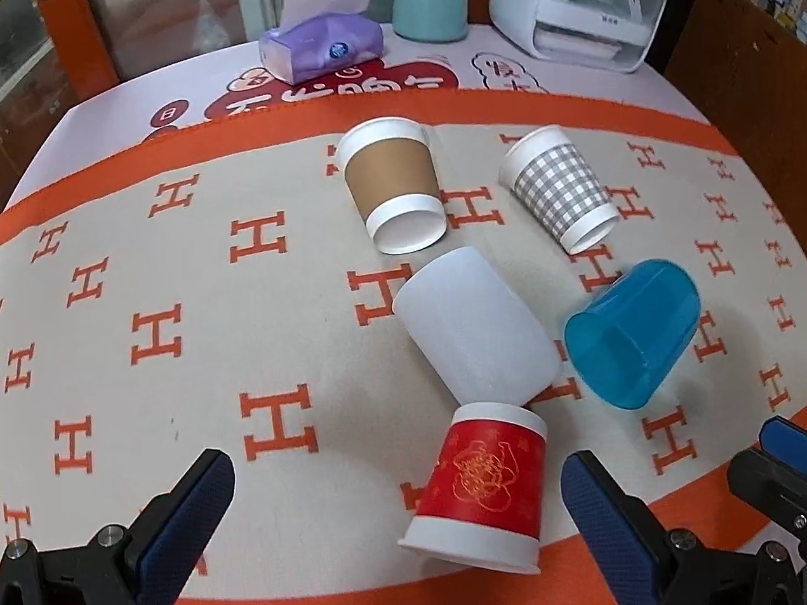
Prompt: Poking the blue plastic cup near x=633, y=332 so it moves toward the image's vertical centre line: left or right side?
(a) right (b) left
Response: (a) right

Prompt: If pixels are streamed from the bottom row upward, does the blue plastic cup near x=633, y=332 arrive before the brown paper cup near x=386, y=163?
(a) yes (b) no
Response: (a) yes

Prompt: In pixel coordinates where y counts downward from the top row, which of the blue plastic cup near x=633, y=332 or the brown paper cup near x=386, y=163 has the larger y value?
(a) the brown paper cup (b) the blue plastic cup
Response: (b) the blue plastic cup

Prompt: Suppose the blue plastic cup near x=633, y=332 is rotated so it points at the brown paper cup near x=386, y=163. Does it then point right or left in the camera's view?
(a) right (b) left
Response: (b) left

